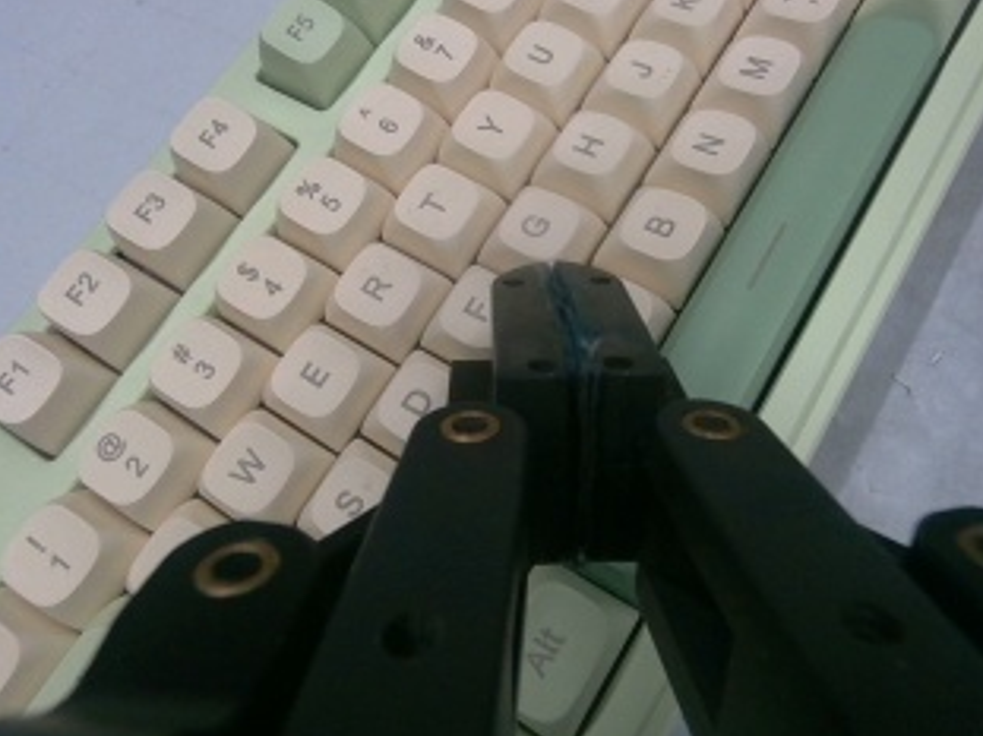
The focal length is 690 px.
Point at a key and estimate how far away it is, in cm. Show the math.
Position in the image: (323, 210)
Edge pixels: (293, 187), (369, 237)
Size in pixels = √((369 - 293)² + (237 - 187)²) = 91 px
Physical size ≈ 1.7 cm
Depth = focal length · physical size / size in pixels = 690 · 1.7 / 91 = 12.9 cm
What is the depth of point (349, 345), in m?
0.119
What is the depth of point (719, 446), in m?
0.074
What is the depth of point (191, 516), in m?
0.112
